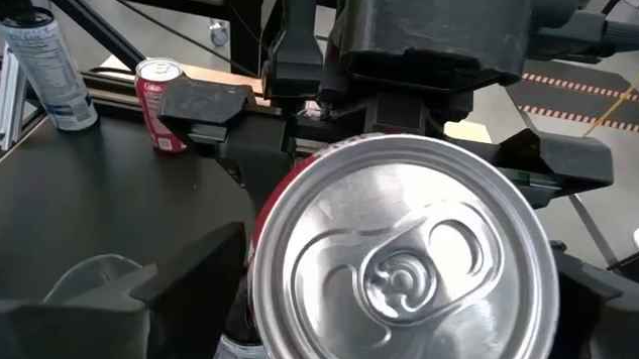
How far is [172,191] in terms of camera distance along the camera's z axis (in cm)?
44.6

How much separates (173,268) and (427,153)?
61 millimetres

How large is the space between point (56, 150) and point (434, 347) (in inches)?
22.07

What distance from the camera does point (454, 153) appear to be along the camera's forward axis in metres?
0.070

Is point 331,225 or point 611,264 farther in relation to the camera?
point 611,264

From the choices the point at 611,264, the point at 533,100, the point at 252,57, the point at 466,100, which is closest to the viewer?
the point at 466,100

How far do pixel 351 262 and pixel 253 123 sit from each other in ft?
0.223

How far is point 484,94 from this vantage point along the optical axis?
2.530m

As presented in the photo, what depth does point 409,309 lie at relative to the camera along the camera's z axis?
65 millimetres

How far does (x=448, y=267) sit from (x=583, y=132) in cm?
308.5

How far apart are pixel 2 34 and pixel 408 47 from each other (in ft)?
1.670

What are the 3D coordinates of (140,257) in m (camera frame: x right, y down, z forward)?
(-0.207, 0.091, 0.379)

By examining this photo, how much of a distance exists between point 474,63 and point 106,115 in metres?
0.579

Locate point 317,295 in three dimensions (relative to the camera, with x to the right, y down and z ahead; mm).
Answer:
(0, 24, 66)

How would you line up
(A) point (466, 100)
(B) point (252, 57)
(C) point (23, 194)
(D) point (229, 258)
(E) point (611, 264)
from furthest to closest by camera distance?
(E) point (611, 264) → (B) point (252, 57) → (C) point (23, 194) → (A) point (466, 100) → (D) point (229, 258)

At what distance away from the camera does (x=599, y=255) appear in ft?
5.359

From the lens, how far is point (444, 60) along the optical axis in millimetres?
85

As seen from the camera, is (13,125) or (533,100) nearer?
(13,125)

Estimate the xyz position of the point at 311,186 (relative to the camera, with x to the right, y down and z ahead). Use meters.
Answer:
(-0.002, 0.001, 0.069)

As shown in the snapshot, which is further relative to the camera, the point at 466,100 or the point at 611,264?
the point at 611,264

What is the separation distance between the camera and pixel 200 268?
7.7cm

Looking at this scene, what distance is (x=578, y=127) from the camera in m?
2.451

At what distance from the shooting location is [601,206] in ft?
6.213
